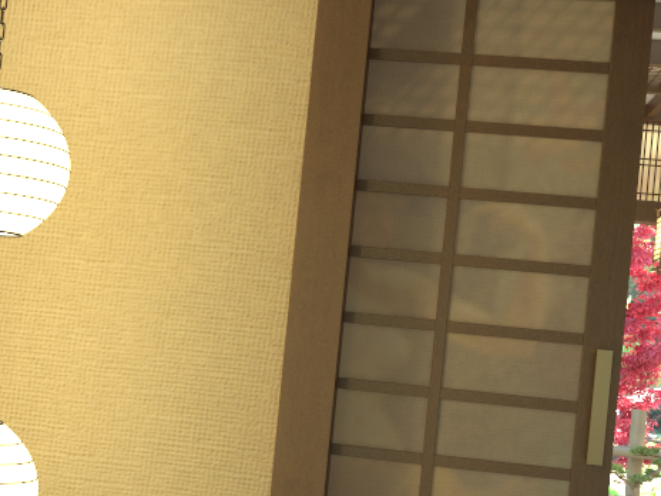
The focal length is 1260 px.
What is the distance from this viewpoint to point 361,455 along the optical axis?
3412mm

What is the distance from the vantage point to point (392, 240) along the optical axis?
346 centimetres

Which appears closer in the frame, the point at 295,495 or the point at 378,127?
the point at 295,495

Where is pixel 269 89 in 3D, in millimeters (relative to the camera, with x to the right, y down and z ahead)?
(-163, -421, 3382)

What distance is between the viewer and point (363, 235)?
347 centimetres

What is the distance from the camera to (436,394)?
341cm

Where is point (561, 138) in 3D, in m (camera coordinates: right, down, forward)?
(0.61, -0.29, 3.45)

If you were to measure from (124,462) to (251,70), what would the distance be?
1.10m

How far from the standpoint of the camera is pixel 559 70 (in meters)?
3.46

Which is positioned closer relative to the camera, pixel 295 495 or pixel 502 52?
pixel 295 495

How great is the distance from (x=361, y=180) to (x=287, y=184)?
23 centimetres

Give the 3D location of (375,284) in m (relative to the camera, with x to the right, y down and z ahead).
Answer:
(0.12, 0.10, 3.45)

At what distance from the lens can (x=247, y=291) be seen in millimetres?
3343

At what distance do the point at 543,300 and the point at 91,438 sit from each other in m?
1.26

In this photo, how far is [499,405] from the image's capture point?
134 inches

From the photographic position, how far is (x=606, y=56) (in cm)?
346

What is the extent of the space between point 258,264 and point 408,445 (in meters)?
0.63

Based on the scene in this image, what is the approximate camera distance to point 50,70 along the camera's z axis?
11.2ft

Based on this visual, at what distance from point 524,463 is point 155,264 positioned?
1.12 m

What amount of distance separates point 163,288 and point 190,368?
0.23 metres
